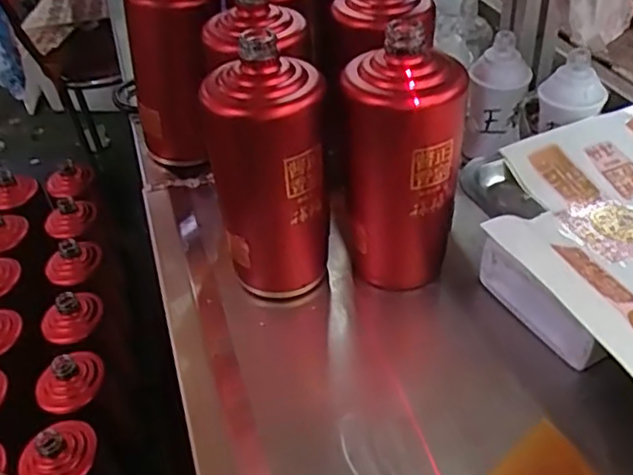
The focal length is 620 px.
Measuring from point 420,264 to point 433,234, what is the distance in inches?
1.13

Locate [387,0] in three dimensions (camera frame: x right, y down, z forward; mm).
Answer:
(54, -180, 473)

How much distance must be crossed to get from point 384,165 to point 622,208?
0.638 feet

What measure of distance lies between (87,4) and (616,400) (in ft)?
4.481

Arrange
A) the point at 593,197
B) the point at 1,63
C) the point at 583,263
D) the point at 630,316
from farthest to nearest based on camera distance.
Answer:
the point at 1,63 → the point at 593,197 → the point at 583,263 → the point at 630,316

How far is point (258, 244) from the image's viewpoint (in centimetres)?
47.7

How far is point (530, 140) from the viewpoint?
51.2 cm

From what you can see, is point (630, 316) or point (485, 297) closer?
point (630, 316)

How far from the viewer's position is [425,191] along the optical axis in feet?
1.384

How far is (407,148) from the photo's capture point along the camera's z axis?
1.299 feet

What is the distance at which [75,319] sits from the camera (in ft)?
2.416

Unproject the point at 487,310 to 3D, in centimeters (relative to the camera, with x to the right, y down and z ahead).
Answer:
(13.0, 5.6, 47.3)

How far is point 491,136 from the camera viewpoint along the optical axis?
588mm

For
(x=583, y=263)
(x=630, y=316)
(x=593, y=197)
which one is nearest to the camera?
(x=630, y=316)

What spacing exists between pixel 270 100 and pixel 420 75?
0.312 feet

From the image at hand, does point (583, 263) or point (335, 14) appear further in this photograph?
point (335, 14)

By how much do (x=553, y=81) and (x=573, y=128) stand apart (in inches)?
1.80

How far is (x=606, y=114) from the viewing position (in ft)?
1.730

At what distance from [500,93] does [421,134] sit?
0.701 ft

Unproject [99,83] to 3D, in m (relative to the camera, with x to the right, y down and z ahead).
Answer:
(-0.445, -0.316, 1.277)

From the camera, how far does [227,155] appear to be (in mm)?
445

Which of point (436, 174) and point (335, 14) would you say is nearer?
point (436, 174)

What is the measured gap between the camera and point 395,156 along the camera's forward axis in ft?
1.322
